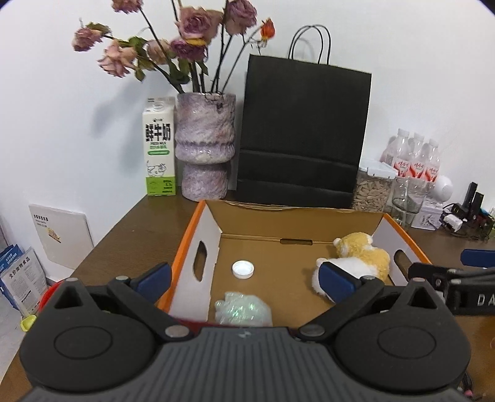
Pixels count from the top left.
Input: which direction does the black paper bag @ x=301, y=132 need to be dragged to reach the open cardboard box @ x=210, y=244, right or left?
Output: Left
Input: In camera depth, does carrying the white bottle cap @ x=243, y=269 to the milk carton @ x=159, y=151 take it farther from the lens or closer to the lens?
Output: Farther
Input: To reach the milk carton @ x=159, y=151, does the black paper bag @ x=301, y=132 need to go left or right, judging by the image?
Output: Left
